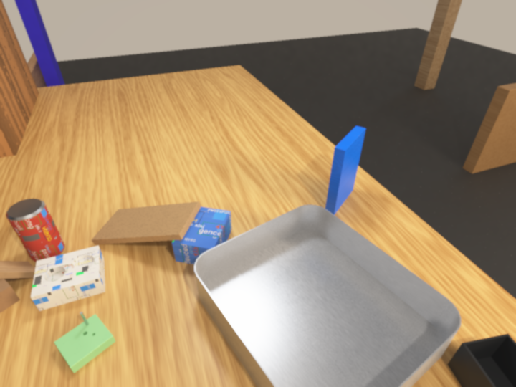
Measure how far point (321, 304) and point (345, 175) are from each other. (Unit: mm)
307
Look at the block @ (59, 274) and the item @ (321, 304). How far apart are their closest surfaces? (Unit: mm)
176
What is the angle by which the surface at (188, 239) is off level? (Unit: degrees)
0
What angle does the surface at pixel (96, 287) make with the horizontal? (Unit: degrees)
90
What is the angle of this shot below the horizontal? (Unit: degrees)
37
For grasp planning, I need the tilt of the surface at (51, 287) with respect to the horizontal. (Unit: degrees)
1
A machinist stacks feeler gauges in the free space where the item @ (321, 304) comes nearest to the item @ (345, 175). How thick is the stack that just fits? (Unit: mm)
73
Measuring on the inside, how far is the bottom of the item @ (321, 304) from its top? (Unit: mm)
72
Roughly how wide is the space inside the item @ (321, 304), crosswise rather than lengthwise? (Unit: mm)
302
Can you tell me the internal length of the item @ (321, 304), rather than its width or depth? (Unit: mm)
349
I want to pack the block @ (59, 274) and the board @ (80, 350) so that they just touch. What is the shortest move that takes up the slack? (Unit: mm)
57
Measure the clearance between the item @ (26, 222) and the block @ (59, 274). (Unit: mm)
32
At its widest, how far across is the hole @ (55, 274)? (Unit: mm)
35
